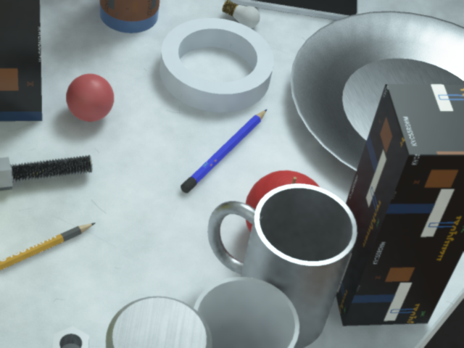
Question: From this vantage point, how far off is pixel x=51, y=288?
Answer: 76.6 centimetres

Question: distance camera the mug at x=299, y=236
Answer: 76.3 centimetres

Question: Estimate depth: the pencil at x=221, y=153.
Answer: 87.3 centimetres

